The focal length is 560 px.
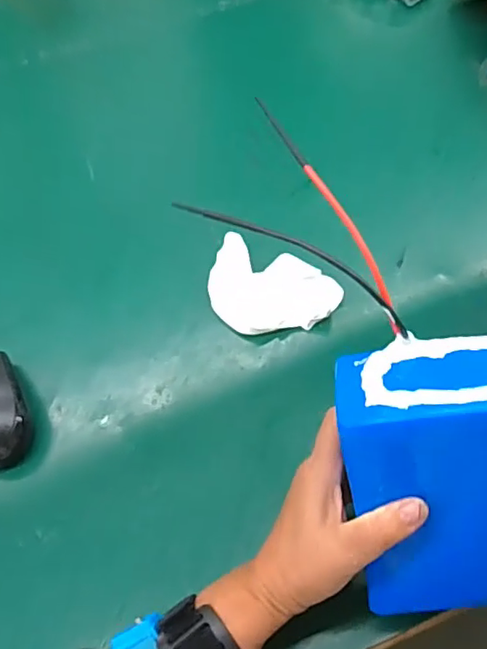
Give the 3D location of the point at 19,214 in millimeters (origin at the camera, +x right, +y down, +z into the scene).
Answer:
(-222, -107, 636)

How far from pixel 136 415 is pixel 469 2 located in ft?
2.22

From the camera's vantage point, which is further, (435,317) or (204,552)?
(435,317)

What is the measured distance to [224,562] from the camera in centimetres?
38.7

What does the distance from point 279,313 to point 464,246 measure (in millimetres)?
196

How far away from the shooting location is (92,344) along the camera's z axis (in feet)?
1.72

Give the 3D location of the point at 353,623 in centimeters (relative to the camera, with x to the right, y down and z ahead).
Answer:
(7.3, 19.8, 34.4)

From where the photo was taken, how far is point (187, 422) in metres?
0.47

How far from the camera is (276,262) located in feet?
1.71

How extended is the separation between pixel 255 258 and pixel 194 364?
0.368 ft

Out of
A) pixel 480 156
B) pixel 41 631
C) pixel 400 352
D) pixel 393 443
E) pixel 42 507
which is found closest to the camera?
pixel 393 443

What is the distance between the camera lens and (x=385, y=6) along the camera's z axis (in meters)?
0.80

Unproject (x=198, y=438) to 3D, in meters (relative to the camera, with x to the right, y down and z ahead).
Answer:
(-0.034, 0.094, 0.454)

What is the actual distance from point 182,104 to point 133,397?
0.43 meters

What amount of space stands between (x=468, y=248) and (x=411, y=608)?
1.143 ft

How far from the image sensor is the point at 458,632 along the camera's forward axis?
91.5 centimetres

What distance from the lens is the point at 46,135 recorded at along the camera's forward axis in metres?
0.72

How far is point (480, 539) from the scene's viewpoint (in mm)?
275

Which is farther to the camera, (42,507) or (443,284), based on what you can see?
(443,284)

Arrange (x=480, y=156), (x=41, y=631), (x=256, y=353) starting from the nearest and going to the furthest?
(x=41, y=631), (x=256, y=353), (x=480, y=156)

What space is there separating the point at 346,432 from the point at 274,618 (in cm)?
12.9

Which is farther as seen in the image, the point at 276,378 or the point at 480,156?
the point at 480,156

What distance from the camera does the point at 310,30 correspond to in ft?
2.65
